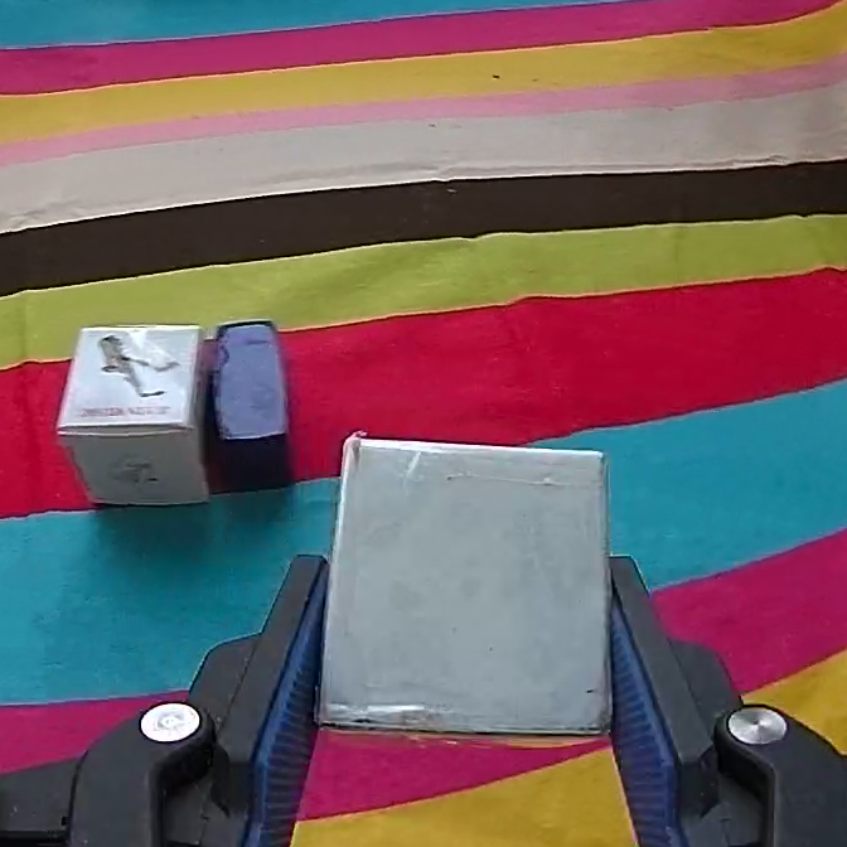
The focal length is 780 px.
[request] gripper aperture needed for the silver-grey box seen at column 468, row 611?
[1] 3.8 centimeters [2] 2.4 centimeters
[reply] 1
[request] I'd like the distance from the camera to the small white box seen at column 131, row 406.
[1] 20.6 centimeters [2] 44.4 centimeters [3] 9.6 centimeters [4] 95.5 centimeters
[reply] 1
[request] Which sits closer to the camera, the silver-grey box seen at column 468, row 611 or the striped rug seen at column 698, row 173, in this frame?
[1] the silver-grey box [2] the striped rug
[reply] 1
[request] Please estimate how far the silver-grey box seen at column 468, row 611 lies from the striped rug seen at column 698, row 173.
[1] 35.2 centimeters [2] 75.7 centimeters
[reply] 1
